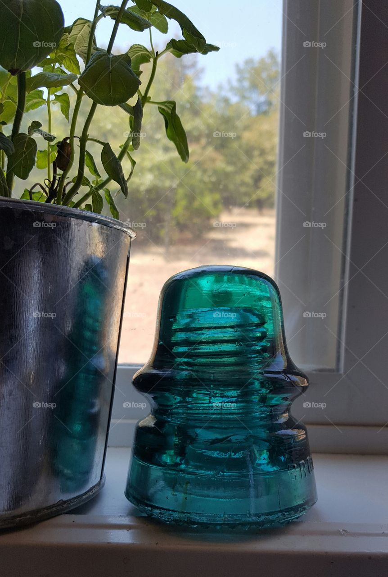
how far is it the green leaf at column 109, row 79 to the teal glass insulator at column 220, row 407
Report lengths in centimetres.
They're about 13.9 centimetres apart.
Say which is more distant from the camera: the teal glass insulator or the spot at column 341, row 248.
Probably the spot at column 341, row 248.
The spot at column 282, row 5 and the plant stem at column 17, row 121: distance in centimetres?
Around 20.0 centimetres, point to point.
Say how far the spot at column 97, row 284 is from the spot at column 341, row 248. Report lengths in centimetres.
That's roughly 16.2 centimetres.
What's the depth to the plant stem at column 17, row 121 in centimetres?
30.7 centimetres from the camera.
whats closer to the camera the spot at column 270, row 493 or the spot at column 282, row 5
Should be the spot at column 270, row 493.
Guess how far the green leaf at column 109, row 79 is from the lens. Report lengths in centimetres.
I'd estimate 28.7 centimetres.
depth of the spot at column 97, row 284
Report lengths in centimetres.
Around 32.0 centimetres.
